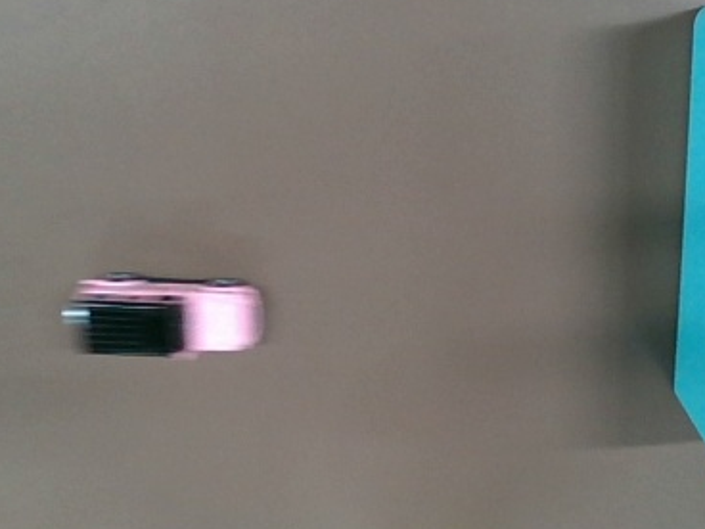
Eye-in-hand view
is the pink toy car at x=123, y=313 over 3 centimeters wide Yep
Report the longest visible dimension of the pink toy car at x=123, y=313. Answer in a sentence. It's 15.6 centimeters long.
